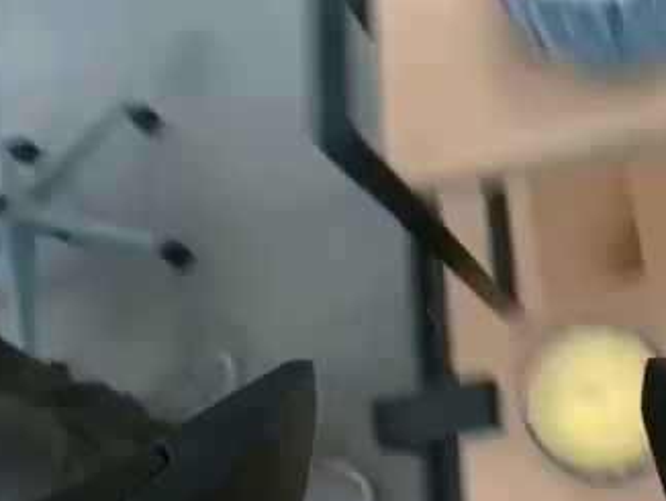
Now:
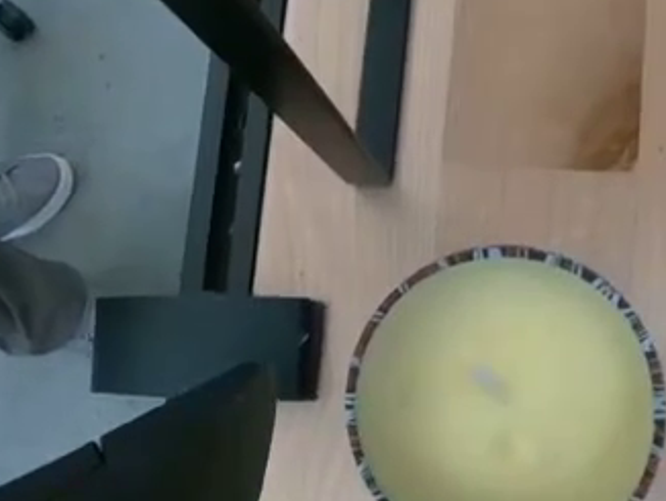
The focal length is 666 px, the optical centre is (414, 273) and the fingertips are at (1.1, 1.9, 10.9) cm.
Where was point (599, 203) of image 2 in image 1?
[630, 300]
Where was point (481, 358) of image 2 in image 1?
[584, 382]
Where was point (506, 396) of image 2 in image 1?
[599, 395]
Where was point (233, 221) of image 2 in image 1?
[437, 351]
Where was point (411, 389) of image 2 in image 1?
[552, 404]
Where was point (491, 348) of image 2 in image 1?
[586, 376]
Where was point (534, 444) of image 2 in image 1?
[616, 416]
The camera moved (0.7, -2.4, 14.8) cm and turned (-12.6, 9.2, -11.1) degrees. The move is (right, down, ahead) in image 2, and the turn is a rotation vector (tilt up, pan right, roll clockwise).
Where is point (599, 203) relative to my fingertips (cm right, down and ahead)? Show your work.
Same point in image 1: (630, 300)
Lens distortion: small
With the camera's turn undone = (630, 300) rotated by (12.6, -9.2, 11.1) degrees = (523, 185)
Parallax in x = 523 - 599 = -76 px
Pixels from centre = 523 - 414 = 109 px
Depth = (focal length × move right - pixels from centre × move ahead) / parallax = (666 × 0.7 - 109 × 14.8) / (-76) = (466.2 - 1613.2) / (-76) = -1147 / (-76) = 15.1 cm
Right of the camera = (x - centre x) × depth / focal length = (599 - 414) × 15.1 / 666 = 4.2 cm
Down from the camera = (y - centre y) × depth / focal length = (203 - 273) × 15.1 / 666 = -1.6 cm
From the fingertips = (right, down, depth) - fingertips = (4.2, -1.6, 15.1) - (1.1, 1.9, 10.9) = (3.1, -3.5, 4.2) cm
Between the fingers? no
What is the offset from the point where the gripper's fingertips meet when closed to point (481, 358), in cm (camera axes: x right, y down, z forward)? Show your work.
Same point in image 1: (584, 382)
Lens distortion: small
With the camera's turn undone = (584, 382) rotated by (12.6, -9.2, 11.1) degrees = (463, 254)
Parallax in y = 254 - 358 = -104 px
Pixels from centre = 254 - 273 = -19 px
Depth = (focal length × move down - pixels from centre × move ahead) / parallax = (666 × (-2.4) - (-19) × 14.8) / (-104) = (-1598.4 - (-281.2)) / (-104) = -1317.2 / (-104) = 12.7 cm
Right of the camera = (x - centre x) × depth / focal length = (481 - 414) × 12.7 / 666 = 1.3 cm
Down from the camera = (y - centre y) × depth / focal length = (358 - 273) × 12.7 / 666 = 1.6 cm
From the fingertips = (right, down, depth) - fingertips = (1.3, 1.6, 12.7) - (1.1, 1.9, 10.9) = (0.2, -0.3, 1.8) cm
Between the fingers? no
